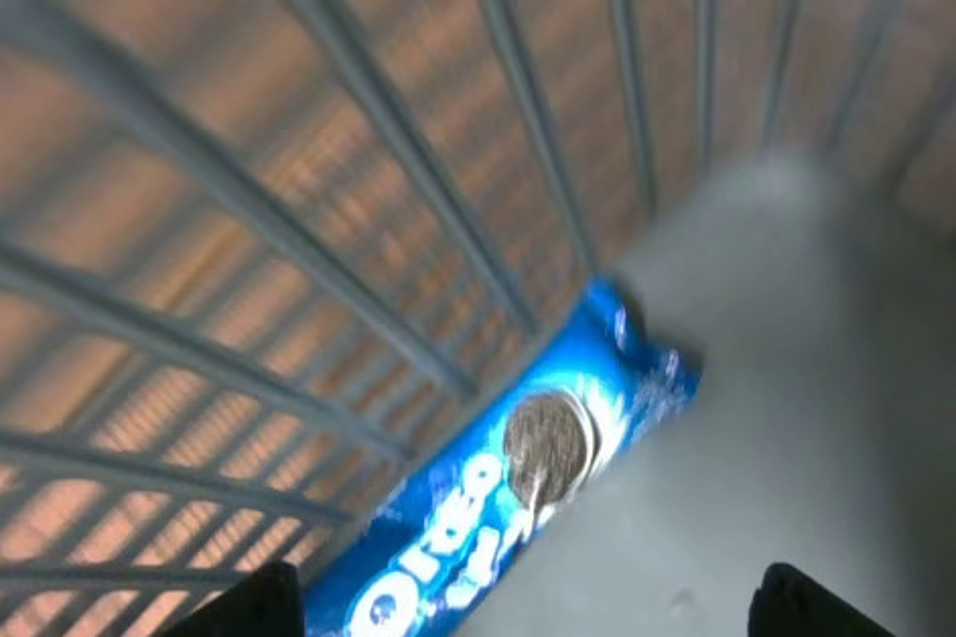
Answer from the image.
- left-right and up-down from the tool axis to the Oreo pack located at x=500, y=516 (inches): left by 0.3, then down by 3.4
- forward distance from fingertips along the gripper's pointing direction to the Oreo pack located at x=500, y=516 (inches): 4.9
